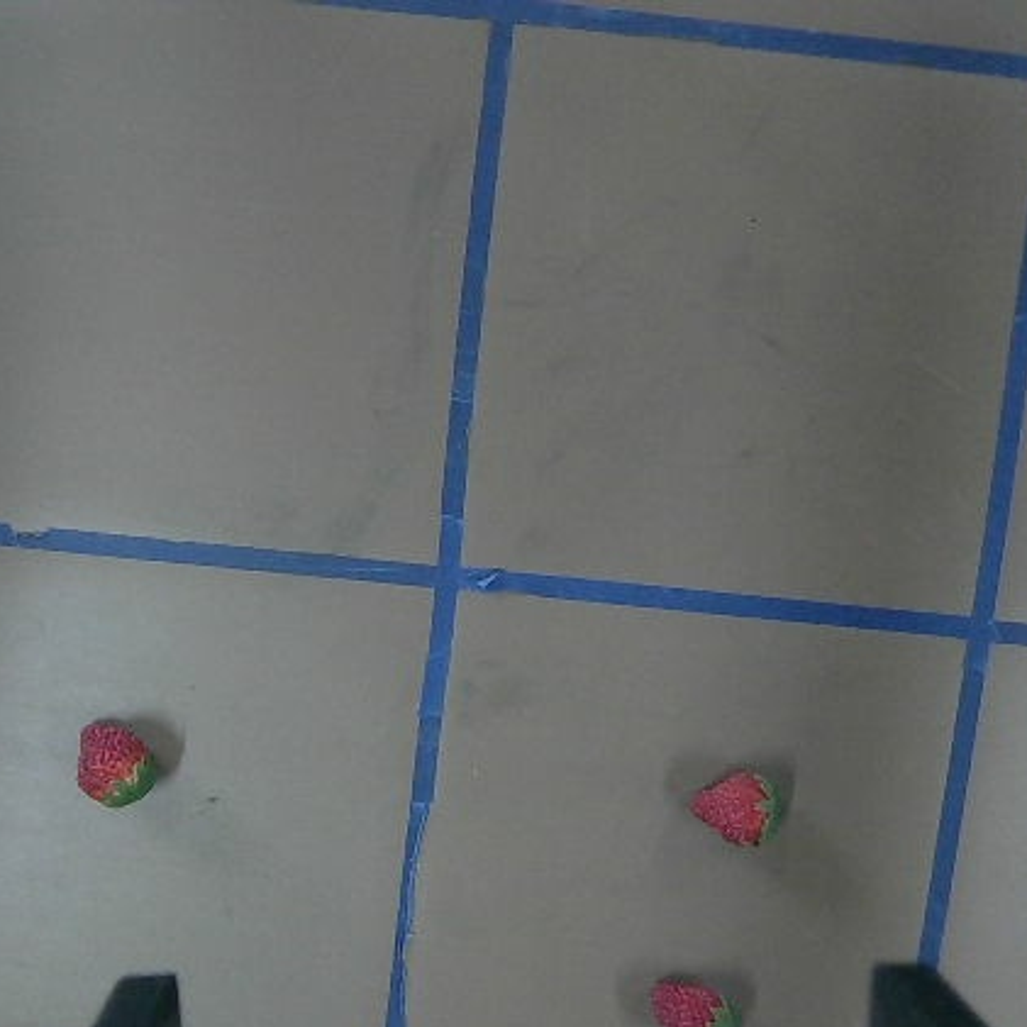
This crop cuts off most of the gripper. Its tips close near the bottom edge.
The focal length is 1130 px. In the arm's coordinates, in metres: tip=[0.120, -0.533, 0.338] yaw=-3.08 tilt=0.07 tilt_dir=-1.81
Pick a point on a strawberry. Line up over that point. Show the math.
Strawberry: pixel (118, 769)
Going straight down, the gripper lands at: (454, 689)
Gap right in the picture ≈ -0.142 m
Gap up in the picture ≈ -0.026 m
Picture right, in the arm's axes = (cos(yaw), sin(yaw)) = (cos(-3.08), sin(-3.08)) = (-0.998, -0.062)
Picture up, in the arm's axes = (-sin(yaw), cos(yaw)) = (0.062, -0.998)
Move = gap right × picture right + gap up × picture up = -0.142 × (-0.998, -0.062) + (-0.026) × (0.062, -0.998) = (0.140, 0.035) m
Goal = tip + move = (0.120, -0.533) + (0.140, 0.035) = (0.260, -0.498) m
Distance to move = √(0.140² + 0.035²) = 0.144 m
Lined up already (within 0.02 m)? 0.144 ≥ 0.02, so no
